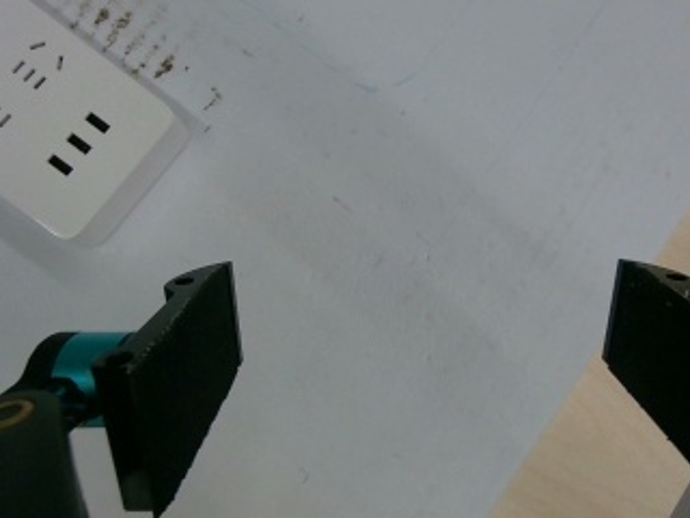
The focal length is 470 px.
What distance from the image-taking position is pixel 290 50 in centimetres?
28.4

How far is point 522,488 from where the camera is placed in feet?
0.920

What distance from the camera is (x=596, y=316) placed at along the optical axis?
0.931 feet

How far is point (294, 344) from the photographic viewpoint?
0.889 ft

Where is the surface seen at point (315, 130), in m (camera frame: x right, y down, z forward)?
(-0.017, -0.077, 0.281)

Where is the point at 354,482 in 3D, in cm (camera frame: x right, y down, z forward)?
(0.6, 12.7, 26.7)

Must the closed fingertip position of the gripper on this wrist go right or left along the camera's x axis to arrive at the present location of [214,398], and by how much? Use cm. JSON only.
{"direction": "left", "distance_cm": 4.0}

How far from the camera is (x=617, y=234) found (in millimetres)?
289

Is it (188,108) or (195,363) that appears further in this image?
(188,108)

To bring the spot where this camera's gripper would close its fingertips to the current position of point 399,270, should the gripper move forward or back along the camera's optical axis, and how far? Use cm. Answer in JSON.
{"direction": "forward", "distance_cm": 16.6}

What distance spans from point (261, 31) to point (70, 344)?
0.836ft

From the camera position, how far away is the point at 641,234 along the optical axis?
11.41 inches

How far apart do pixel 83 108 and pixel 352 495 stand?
0.252 metres

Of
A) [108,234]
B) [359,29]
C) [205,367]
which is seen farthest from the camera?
[359,29]

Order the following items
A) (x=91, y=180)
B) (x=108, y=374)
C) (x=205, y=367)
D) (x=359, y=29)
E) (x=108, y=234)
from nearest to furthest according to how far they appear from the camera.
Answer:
(x=108, y=374) → (x=205, y=367) → (x=91, y=180) → (x=108, y=234) → (x=359, y=29)

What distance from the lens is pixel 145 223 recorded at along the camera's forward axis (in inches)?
10.66

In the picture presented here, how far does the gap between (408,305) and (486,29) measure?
0.183 meters

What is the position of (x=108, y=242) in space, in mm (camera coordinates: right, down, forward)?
(-131, -9, 268)

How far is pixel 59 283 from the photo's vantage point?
26.5 centimetres

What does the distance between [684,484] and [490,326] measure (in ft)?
0.559

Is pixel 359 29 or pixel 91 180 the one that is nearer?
pixel 91 180

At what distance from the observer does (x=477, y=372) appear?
276 mm

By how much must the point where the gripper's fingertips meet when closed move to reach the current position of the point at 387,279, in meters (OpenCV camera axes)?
(0.010, 0.006, 0.165)

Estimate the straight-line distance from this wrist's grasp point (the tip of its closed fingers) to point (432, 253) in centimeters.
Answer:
17.3

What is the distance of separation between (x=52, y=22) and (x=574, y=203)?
1.017 ft

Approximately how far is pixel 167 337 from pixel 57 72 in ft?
0.768
